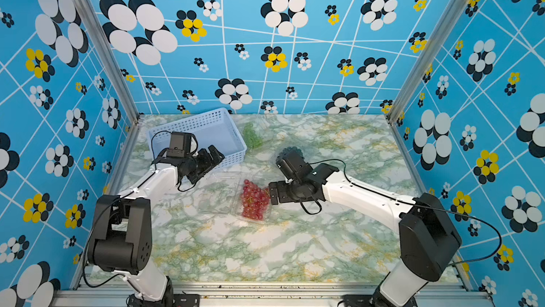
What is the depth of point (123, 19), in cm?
92.1
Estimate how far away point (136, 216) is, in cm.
47.1
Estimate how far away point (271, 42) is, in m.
1.000
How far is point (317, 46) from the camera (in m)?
1.007
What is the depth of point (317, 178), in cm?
62.6
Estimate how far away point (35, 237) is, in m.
0.704
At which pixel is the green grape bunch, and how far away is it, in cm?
(251, 138), 112.6 cm
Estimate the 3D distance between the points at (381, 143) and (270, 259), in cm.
67.5
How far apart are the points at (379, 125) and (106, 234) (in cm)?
113.3
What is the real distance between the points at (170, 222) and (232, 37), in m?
0.691
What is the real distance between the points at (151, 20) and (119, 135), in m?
0.508
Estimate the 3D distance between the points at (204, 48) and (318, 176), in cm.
65.9
